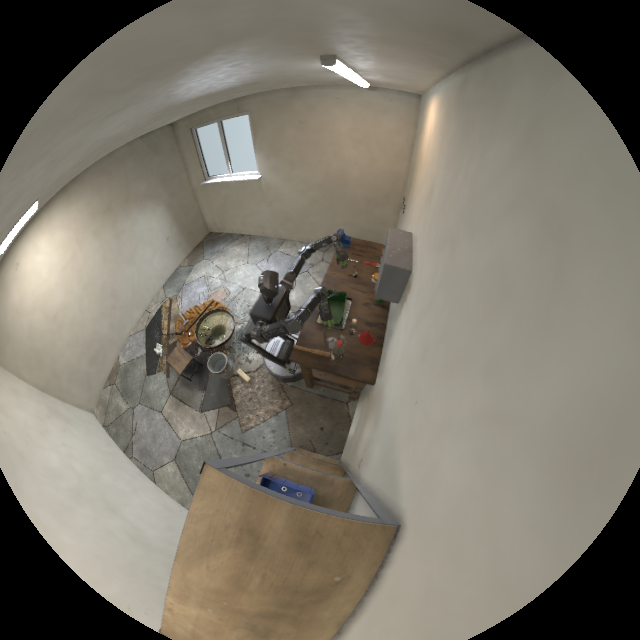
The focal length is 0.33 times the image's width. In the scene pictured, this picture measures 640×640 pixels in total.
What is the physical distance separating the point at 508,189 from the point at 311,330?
145.3 centimetres

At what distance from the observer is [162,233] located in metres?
2.763

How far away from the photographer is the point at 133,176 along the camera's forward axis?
68.44 inches

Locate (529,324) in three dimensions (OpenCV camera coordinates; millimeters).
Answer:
(264, 6, 174)

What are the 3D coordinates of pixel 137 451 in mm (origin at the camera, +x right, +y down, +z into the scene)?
(-2378, 1713, 1643)

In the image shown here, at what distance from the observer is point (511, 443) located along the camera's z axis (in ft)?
0.470

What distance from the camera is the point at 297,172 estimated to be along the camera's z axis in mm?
2451

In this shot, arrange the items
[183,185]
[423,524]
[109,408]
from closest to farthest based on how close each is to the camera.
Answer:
[423,524], [109,408], [183,185]

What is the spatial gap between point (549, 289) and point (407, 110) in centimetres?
261.8

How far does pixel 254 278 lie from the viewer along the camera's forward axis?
10.133 feet

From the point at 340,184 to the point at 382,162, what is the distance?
0.663m

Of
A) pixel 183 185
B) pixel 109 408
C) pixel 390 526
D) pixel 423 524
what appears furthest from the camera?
pixel 183 185

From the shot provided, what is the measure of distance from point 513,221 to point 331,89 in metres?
2.668

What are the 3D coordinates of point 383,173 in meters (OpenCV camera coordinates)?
(0.793, -1.830, 2.131)

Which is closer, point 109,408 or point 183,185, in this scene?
point 109,408

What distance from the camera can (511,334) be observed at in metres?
0.210

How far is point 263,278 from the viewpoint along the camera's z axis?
1.212m

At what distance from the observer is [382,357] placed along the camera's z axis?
139.9 centimetres

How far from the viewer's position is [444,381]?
0.395 meters

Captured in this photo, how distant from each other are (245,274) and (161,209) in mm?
1997

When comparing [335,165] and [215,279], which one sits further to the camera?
[215,279]

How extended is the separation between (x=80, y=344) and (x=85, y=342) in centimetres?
9.7
